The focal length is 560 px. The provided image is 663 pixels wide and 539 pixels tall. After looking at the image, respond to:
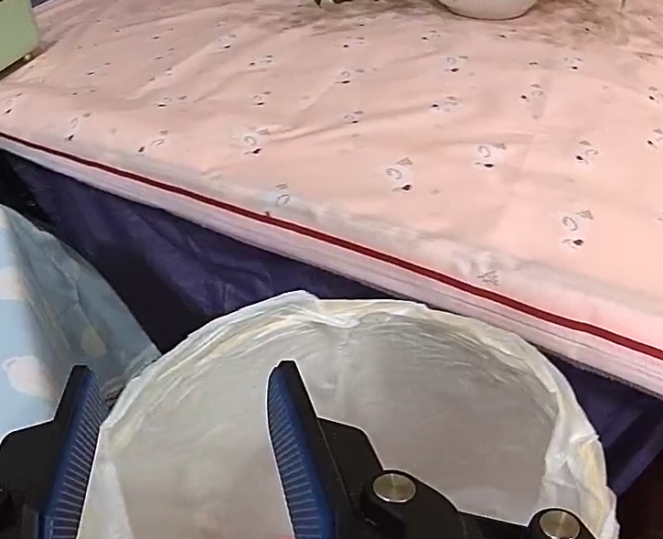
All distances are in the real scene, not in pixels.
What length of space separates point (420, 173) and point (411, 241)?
0.070m

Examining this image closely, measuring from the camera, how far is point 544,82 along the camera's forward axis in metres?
0.474

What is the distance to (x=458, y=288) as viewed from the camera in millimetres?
318

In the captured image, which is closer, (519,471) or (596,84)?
(519,471)

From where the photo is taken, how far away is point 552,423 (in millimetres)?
263

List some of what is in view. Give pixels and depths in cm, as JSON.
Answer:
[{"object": "bin", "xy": [572, 415], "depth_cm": 25.0}]

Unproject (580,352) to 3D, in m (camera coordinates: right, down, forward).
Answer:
(0.139, 0.045, 0.288)

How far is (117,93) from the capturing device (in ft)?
1.812

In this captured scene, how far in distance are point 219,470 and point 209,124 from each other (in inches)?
10.91

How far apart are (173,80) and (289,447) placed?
1.748 feet

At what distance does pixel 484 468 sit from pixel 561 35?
1.514ft

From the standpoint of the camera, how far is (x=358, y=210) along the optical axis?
355mm

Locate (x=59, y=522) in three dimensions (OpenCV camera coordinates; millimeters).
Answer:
(-40, 40, 74)

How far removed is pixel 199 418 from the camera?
31.2cm

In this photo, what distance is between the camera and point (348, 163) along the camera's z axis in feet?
1.313

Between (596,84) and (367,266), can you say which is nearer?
(367,266)

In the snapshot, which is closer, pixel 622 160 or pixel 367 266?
pixel 367 266

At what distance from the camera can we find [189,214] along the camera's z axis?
1.369 feet
